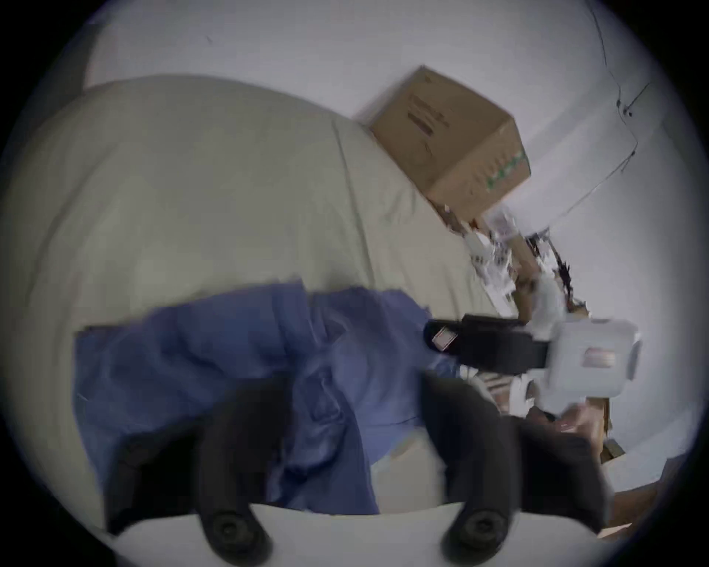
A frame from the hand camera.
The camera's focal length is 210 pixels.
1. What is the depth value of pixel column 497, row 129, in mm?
480 mm.
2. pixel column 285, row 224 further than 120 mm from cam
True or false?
True.
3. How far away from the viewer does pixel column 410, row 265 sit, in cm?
39.0 cm.
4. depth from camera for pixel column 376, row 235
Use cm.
37.2 cm.
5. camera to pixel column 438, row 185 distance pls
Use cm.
70.8 cm.
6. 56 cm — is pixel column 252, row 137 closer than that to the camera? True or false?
True.
